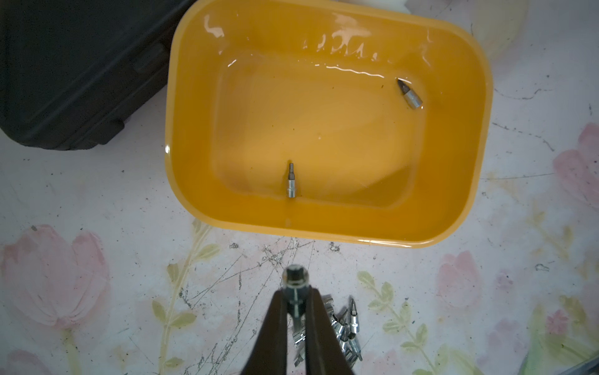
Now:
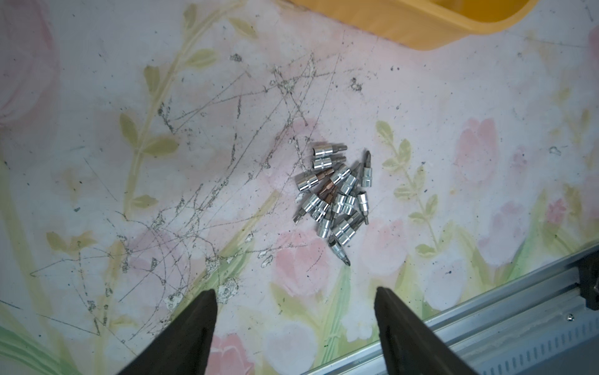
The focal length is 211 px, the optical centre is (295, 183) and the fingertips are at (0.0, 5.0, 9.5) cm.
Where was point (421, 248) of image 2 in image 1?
[418, 372]
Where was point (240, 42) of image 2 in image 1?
[236, 234]
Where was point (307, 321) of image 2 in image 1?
out of view
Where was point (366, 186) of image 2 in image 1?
[353, 330]
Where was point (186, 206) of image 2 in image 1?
[206, 361]
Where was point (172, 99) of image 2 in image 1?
[189, 284]
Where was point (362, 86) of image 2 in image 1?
[340, 247]
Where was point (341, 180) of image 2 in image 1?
[331, 329]
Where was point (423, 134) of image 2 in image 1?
[402, 275]
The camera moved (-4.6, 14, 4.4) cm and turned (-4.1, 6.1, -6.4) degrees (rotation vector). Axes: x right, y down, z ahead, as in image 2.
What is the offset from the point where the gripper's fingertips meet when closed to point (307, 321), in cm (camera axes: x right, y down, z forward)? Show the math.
Same point in image 1: out of view, so can't triangulate
Estimated depth ~ 23.2 cm
Right of the camera ~ 1.3 cm
Down from the camera ~ 14.3 cm
Offset = (right, down, depth) - fingertips = (1.3, 14.3, 23.2) - (0.0, 5.0, 9.5) = (1.3, 9.3, 13.7) cm
Between the fingers? no
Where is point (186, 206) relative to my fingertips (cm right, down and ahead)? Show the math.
Same point in image 1: (206, 361)
Lens distortion: small, but non-square pixels can throw off triangulation
Estimated depth ~ 19.5 cm
Right of the camera = (x - centre x) * depth / focal length = (186 - 295) * 19.5 / 211 = -10.1 cm
Down from the camera = (y - centre y) * depth / focal length = (206 - 183) * 19.5 / 211 = 2.1 cm
Offset = (right, down, depth) - fingertips = (-10.1, 2.1, 19.5) - (0.0, 5.0, 9.5) = (-10.1, -2.9, 10.0) cm
Between the fingers? no
